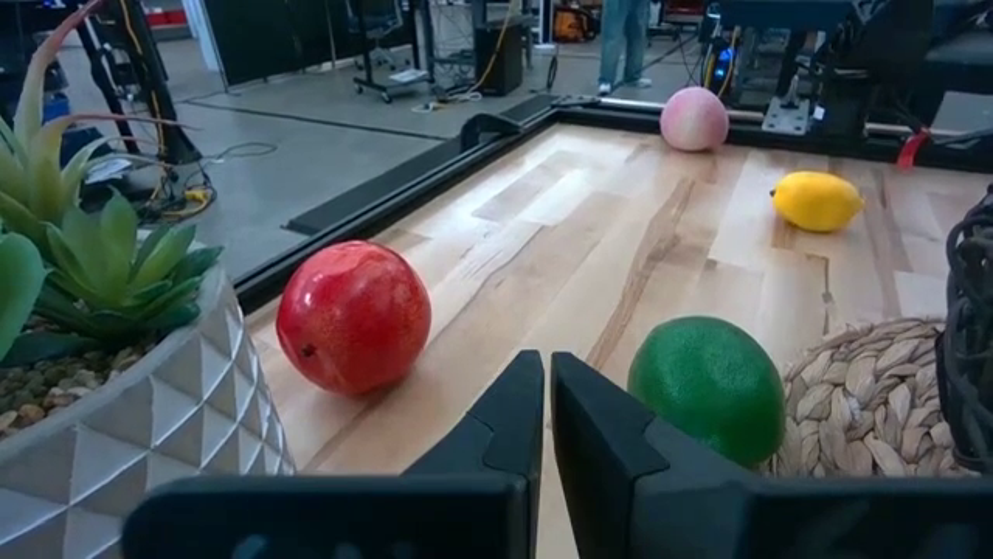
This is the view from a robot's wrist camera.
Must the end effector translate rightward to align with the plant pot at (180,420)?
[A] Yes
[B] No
[B] No
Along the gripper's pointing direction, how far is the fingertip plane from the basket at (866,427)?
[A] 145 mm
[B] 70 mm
[B] 70 mm
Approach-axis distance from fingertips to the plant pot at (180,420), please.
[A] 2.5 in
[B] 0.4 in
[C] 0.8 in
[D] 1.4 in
[D] 1.4 in
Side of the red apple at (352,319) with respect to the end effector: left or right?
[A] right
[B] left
[B] left
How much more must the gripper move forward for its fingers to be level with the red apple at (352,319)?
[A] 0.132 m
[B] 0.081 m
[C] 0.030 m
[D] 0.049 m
[A] 0.132 m
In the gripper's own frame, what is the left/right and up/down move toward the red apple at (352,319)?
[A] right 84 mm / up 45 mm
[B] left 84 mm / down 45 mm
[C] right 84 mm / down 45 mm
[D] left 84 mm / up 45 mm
[B] left 84 mm / down 45 mm
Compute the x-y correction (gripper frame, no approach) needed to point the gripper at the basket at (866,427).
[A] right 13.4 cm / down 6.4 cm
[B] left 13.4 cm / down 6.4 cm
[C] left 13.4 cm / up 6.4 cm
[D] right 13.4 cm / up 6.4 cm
[A] right 13.4 cm / down 6.4 cm
